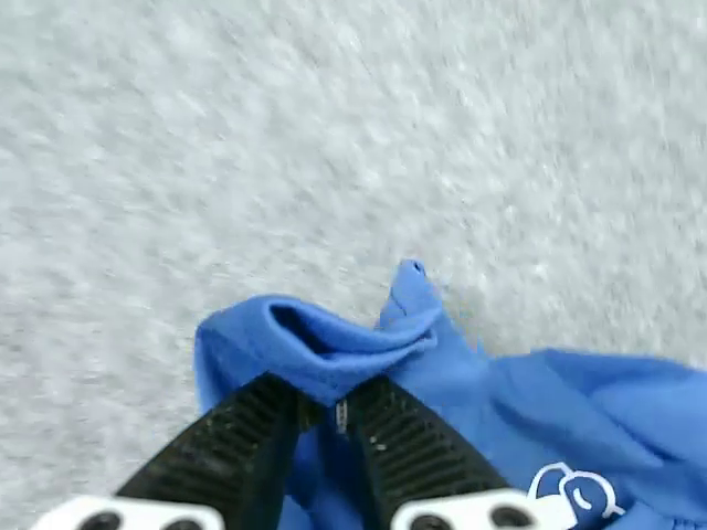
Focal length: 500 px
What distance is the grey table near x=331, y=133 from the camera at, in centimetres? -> 21.4cm
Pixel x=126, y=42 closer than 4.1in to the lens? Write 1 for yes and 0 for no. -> 0
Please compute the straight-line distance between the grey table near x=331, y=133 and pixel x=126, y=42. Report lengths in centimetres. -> 9.0cm
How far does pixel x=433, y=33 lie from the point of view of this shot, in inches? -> 8.7in
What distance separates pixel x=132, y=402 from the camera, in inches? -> 8.0in
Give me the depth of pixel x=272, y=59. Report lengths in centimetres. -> 21.1cm
